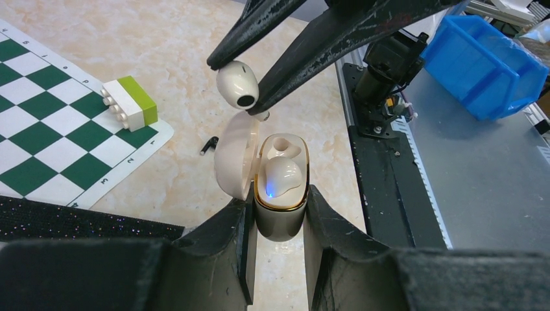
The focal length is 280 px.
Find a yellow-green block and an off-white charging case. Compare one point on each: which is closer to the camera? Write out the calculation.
Yellow-green block: at (126, 81), depth ≈ 36.9 cm
Off-white charging case: at (279, 175), depth ≈ 11.1 cm
Comparison: 11.1 < 36.9
Closer: off-white charging case
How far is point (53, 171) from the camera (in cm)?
30.7
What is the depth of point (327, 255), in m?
0.066
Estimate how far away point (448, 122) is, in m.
0.584
